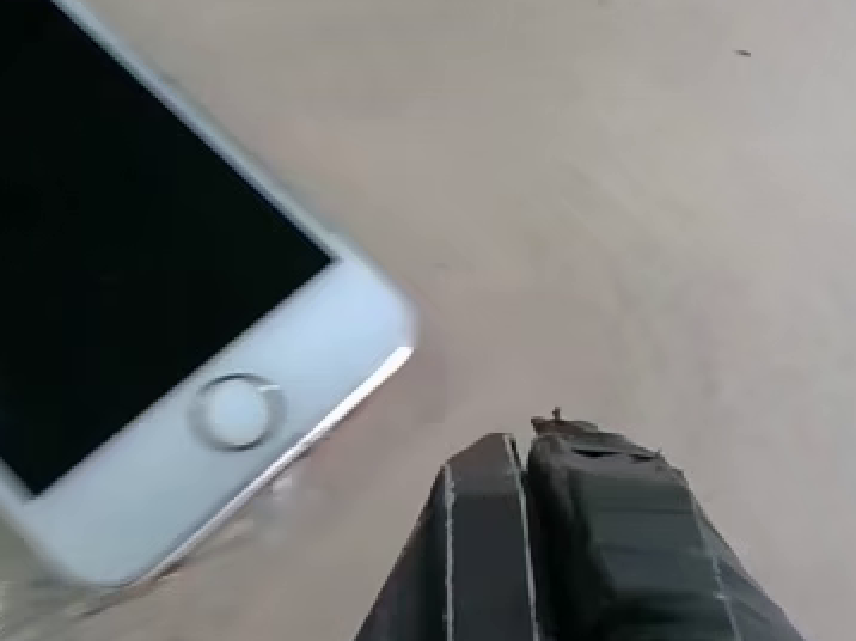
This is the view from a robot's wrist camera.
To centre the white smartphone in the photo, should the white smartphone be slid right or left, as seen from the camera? right
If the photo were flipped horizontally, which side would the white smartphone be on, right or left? right
